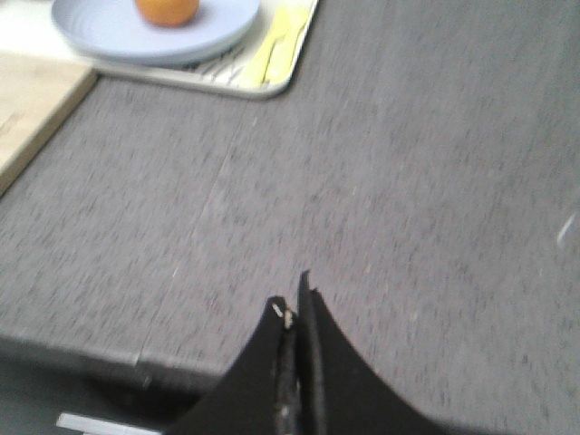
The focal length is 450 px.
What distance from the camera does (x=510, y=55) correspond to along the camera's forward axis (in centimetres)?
51.2

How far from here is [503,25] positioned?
559mm

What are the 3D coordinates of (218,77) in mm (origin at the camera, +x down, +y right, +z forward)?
(-132, -70, 456)

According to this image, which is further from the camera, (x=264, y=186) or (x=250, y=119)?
(x=250, y=119)

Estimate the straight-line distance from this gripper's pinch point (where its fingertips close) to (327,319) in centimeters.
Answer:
2.1

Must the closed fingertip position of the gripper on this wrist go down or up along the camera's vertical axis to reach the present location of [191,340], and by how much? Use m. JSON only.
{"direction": "down", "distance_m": 0.050}

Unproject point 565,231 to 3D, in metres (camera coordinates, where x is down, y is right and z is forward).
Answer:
(0.019, 0.211, 0.342)

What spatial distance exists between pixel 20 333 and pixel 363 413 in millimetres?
280

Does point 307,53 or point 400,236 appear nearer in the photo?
point 400,236

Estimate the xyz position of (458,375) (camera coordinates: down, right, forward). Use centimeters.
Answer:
(10.0, 10.1, 26.6)

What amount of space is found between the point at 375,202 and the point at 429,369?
13.4 cm

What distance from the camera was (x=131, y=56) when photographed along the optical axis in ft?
1.409

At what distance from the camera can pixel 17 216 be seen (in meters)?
0.337

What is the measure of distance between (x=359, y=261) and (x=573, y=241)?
0.163 meters

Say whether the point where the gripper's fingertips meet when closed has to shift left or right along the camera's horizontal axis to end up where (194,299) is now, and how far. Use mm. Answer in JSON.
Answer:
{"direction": "left", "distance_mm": 64}

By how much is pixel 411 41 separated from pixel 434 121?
153 millimetres

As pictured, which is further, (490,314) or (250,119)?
(250,119)

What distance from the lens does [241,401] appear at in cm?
6.9

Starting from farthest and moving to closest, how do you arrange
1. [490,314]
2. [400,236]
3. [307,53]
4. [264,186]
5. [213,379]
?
[307,53] → [264,186] → [400,236] → [490,314] → [213,379]

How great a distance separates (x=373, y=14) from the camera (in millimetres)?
569

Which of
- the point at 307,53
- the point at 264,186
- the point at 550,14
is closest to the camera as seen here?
the point at 264,186

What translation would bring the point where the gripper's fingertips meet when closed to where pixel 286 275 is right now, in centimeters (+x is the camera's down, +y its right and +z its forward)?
(1.5, -0.3, 19.1)

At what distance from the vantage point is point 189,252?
1.042 feet

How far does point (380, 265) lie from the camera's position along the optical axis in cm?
31.6

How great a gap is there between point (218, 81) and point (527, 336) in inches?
13.68

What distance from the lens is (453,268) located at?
1.037ft

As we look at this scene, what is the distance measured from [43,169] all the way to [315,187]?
0.224m
